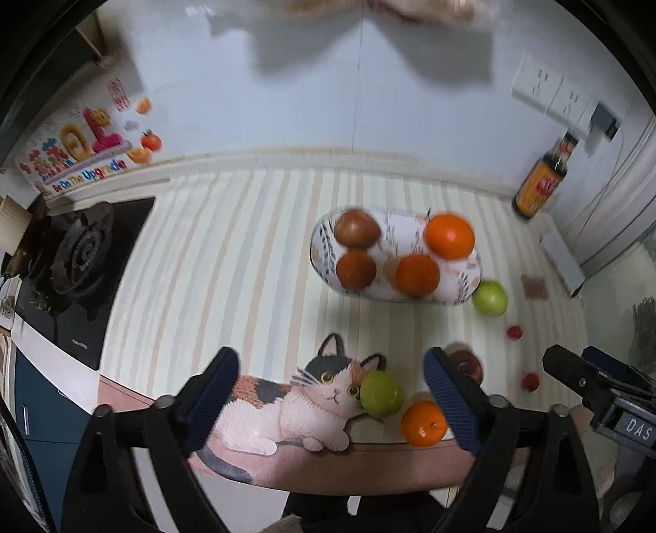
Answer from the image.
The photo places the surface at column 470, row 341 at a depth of 0.33 m.
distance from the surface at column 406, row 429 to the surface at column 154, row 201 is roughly 0.64 m
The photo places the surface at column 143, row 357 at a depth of 0.31 m.
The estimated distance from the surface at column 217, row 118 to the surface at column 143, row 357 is 0.44 m.
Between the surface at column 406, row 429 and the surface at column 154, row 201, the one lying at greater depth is the surface at column 154, row 201.
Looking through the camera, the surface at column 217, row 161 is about 0.46 m away.
